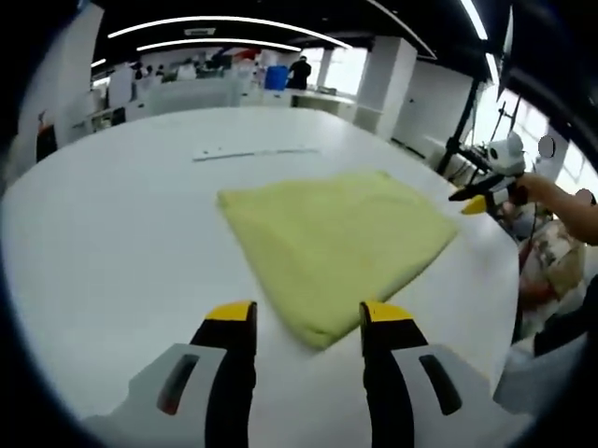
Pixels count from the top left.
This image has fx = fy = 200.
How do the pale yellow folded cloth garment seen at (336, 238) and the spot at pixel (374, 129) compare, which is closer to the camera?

pale yellow folded cloth garment seen at (336, 238)

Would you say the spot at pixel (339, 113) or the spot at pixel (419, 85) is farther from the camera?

spot at pixel (419, 85)

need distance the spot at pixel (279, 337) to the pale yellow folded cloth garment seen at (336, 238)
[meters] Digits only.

0.13

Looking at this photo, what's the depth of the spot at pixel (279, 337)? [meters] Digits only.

0.14

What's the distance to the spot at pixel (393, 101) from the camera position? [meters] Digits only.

3.29

